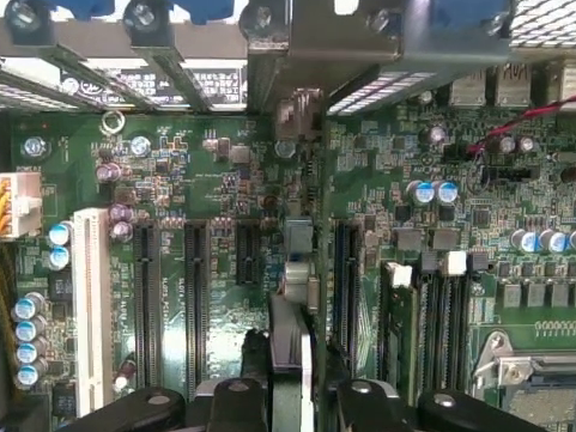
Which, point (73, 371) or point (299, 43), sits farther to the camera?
point (73, 371)

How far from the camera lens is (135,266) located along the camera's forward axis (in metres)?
0.190

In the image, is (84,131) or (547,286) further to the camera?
(547,286)

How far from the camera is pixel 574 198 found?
20.5 cm

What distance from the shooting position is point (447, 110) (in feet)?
0.638

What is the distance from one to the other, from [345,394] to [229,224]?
101 millimetres

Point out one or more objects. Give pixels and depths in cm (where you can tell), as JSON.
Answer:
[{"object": "motherboard", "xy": [247, 221], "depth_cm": 19.2}, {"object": "gpu", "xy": [292, 359]}]

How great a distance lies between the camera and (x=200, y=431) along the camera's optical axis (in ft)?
0.313

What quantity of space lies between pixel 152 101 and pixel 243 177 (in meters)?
0.048

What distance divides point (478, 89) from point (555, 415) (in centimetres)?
14.7

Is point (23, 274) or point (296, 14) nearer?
point (296, 14)

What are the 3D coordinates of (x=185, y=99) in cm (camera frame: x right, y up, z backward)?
(-3.5, 4.0, -15.8)

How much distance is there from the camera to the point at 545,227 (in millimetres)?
205

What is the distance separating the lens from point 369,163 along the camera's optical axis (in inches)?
7.70

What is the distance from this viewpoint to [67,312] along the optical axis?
0.191 meters

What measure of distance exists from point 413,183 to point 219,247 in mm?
84

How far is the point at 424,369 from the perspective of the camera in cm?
20.6

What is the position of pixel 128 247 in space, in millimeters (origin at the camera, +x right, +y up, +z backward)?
(-65, -13, -190)
